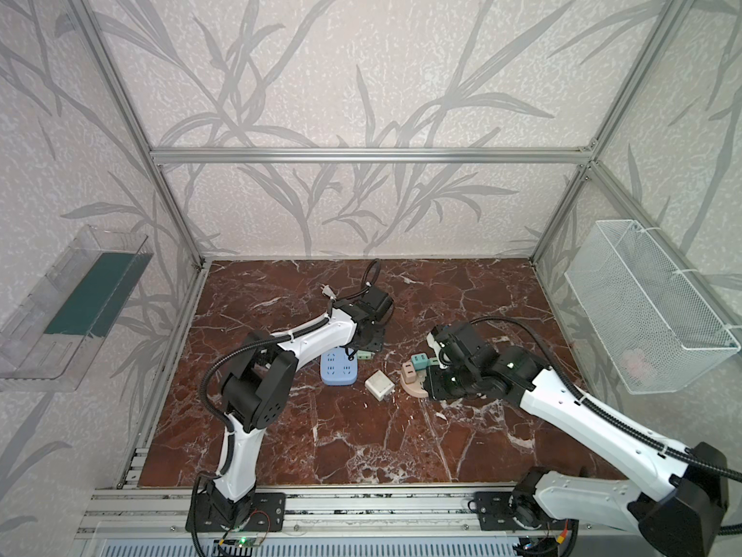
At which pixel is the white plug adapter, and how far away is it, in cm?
(379, 383), 91.5 cm
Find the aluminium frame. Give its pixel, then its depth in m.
(275, 513), 0.745 m
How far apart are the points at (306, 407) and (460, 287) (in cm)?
62.1
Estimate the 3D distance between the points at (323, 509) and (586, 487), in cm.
50.7
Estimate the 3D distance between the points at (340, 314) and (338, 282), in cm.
50.8
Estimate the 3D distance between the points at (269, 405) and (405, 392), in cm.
49.4
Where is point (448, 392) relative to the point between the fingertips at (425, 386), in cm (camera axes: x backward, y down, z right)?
10.3, -1.7, 2.3
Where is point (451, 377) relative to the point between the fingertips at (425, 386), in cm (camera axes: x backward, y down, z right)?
12.3, -5.0, 2.4
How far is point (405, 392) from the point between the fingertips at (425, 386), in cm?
15.7
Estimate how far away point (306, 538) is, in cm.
72.8
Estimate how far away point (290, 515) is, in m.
0.759
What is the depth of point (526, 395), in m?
0.511
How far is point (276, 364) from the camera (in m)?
0.518
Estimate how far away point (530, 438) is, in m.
0.855
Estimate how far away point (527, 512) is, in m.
0.649
